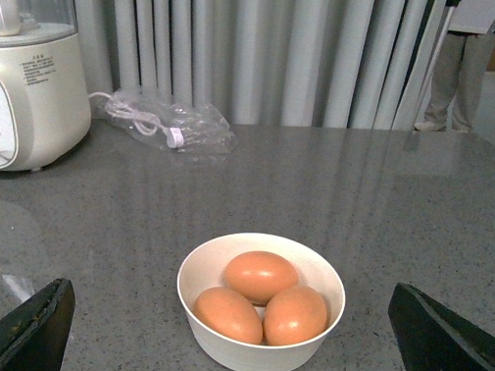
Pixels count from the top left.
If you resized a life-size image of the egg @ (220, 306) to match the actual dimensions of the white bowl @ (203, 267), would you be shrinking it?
No
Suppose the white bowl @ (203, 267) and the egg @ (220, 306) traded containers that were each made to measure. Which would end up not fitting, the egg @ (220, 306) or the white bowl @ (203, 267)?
The white bowl
